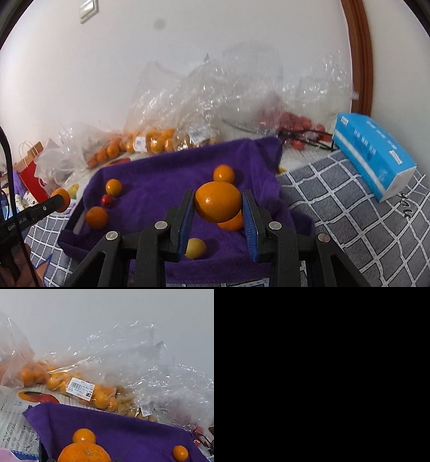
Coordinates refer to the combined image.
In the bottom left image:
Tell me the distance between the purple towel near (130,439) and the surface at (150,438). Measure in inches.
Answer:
I get 2.0 inches.
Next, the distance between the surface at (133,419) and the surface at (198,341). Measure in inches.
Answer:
About 15.1 inches, straight-line.
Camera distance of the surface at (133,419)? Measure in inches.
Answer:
It's 12.1 inches away.
